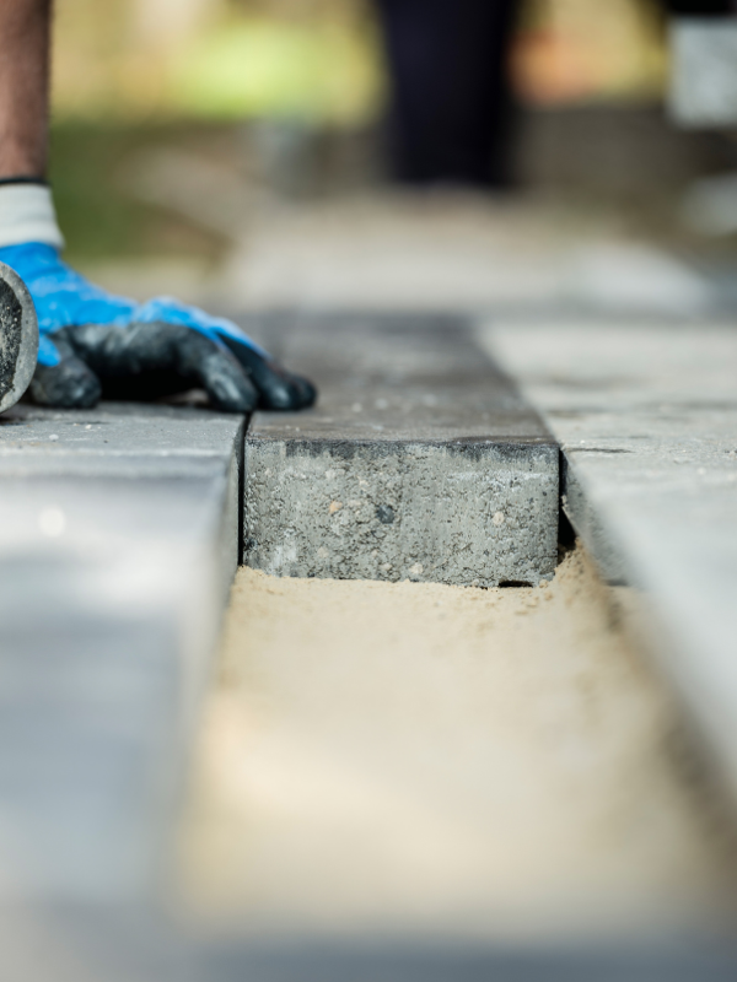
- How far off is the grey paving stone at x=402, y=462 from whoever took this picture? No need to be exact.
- 1019 mm or so.
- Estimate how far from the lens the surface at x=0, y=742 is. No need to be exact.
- Around 709 mm.
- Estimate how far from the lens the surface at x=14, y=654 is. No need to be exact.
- 755 mm, roughly.
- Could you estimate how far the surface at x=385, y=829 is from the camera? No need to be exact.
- I'd say 748 mm.
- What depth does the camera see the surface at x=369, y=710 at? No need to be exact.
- The camera is 840 mm from the surface at x=369, y=710.
